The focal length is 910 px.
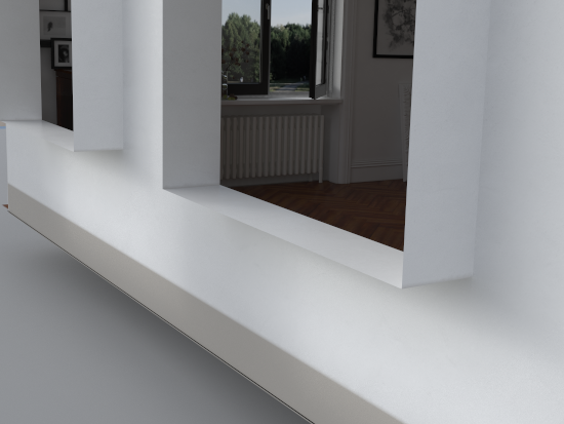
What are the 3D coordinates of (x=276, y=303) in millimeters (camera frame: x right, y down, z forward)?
(-23, 412, 4139)

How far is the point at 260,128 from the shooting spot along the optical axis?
9233mm

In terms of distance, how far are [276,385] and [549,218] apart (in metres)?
1.92

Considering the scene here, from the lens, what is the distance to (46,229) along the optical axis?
7.11 metres

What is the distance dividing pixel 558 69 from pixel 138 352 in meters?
3.91

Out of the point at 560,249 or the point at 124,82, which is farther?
the point at 124,82

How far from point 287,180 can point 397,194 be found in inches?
50.4

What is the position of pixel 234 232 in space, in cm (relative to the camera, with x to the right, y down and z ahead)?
(-23, 10, 444)

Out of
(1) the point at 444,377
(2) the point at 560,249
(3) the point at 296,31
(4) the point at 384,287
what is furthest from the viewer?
(3) the point at 296,31

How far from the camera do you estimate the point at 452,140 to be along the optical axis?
9.24ft

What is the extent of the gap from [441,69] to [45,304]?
15.5 feet

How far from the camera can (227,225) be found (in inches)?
177

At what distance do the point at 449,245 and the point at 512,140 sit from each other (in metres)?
0.40

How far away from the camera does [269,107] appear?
954cm

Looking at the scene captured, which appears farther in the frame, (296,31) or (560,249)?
(296,31)

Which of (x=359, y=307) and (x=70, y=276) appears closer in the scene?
(x=359, y=307)

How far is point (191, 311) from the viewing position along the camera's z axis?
4.95 metres

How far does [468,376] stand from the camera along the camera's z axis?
9.96 ft

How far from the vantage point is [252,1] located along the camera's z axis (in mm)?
9094

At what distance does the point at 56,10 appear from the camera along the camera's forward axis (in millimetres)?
7832

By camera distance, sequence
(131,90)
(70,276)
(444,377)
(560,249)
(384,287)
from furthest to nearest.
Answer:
(70,276) > (131,90) > (384,287) > (444,377) > (560,249)

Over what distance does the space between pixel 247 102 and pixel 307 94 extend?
0.92m

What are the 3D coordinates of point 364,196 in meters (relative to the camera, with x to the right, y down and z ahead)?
(0.82, -0.15, 9.02)
